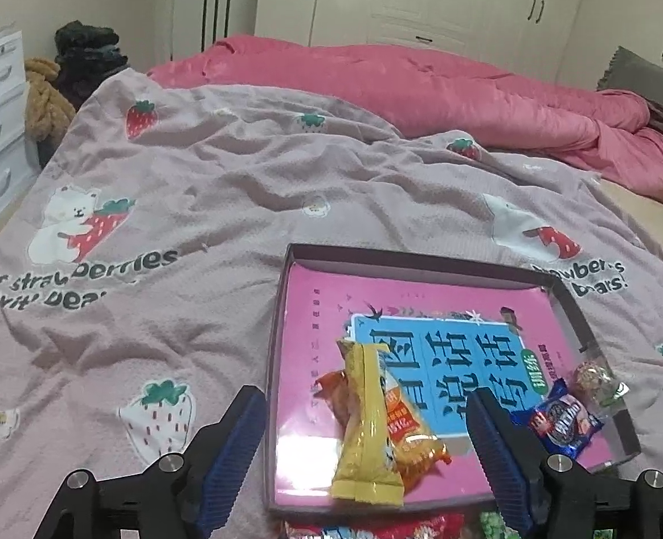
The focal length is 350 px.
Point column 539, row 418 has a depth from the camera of 8.5 inches.
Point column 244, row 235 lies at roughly 14.1 inches from the camera.
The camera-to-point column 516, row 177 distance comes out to 20.9 inches.
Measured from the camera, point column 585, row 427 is 8.1 inches away.
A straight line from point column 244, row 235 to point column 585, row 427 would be 14.4 inches long.
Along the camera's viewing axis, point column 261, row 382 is 9.6 inches out.
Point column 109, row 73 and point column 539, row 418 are 84.3 inches apart.
